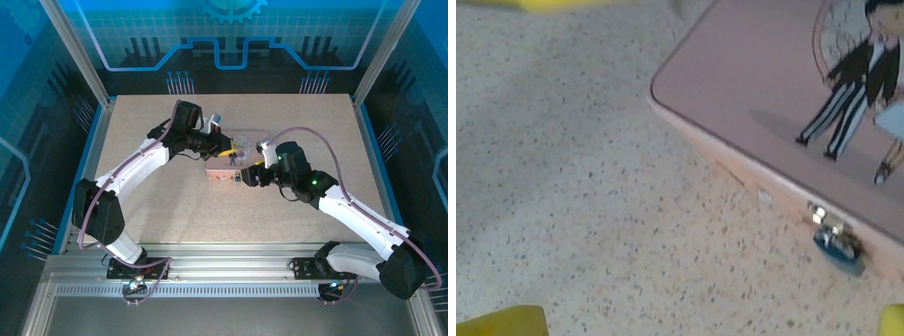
> i need the depth for the padlock seen at 839,248
Round it.
24 cm
> Let me check the distance from the spot at 616,59 to the spot at 606,260. Round it.
17 cm
> Okay, the spot at 616,59 versus the spot at 651,234: which one's closer to the camera?
The spot at 651,234
> Which one is farther, camera-wise: the spot at 703,19 or the spot at 483,212?
The spot at 483,212
> What is the distance between the camera and the spot at 547,34? Round it.
46 cm
> What's the distance to the spot at 716,64 from the camera position? Round it.
26 cm
> What distance separates the padlock seen at 839,248 from the spot at 651,234? Round it.
14 cm
